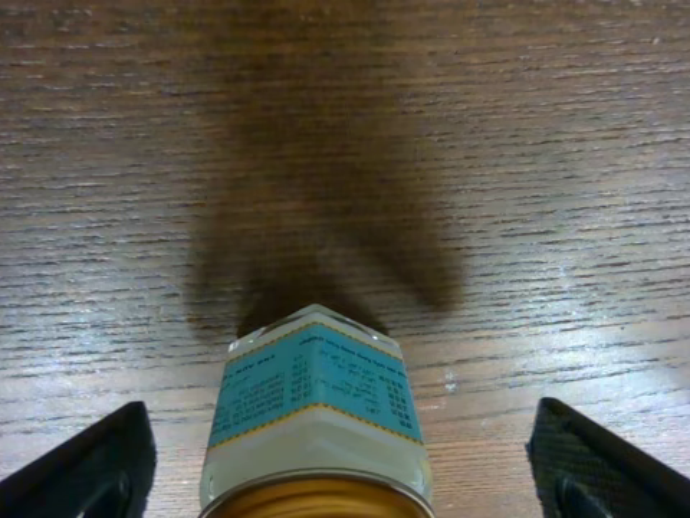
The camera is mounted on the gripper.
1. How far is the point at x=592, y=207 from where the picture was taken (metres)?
approx. 0.097 metres
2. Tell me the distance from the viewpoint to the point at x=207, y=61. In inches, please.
approx. 3.1 inches
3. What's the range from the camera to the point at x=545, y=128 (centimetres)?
approx. 8.8 centimetres
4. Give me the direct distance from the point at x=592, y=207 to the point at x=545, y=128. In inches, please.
approx. 0.9 inches
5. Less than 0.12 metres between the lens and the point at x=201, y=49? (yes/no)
yes
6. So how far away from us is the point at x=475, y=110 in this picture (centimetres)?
approx. 8.6 centimetres
